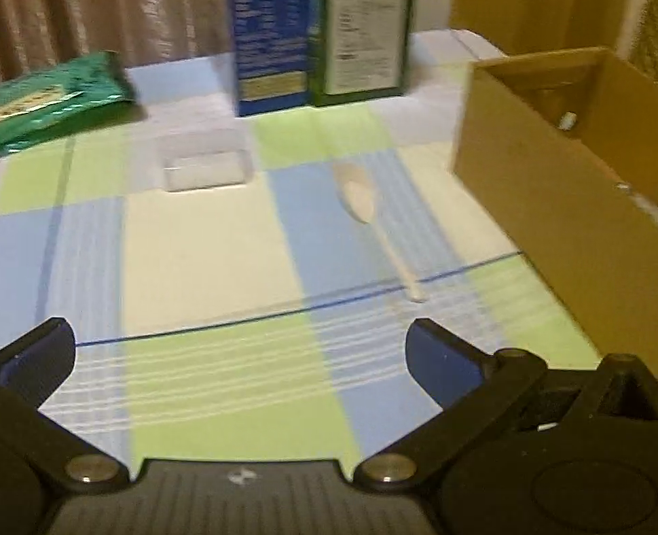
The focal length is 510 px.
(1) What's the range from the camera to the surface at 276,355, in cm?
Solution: around 37.2 centimetres
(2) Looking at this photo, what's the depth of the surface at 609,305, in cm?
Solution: around 35.6 centimetres
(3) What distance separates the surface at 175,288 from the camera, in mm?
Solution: around 402 millimetres
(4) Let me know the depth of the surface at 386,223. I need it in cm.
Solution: around 46.8 centimetres
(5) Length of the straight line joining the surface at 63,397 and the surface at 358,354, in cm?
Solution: around 22.1 centimetres
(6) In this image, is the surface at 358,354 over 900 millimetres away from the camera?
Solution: no
